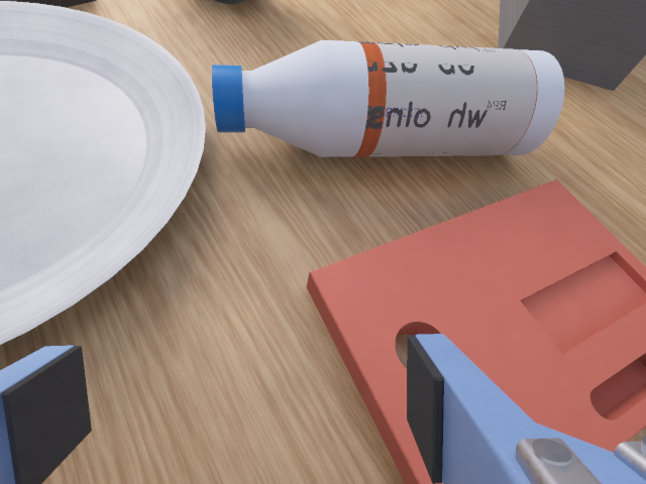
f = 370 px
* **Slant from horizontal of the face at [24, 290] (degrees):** 26°
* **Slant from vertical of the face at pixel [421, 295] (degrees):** 90°
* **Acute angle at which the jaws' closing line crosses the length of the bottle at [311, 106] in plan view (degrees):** 6°
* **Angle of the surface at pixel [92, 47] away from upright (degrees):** 64°
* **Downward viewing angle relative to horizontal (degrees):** 56°
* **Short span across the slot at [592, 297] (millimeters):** 24mm
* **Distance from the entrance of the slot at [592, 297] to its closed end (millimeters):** 4mm
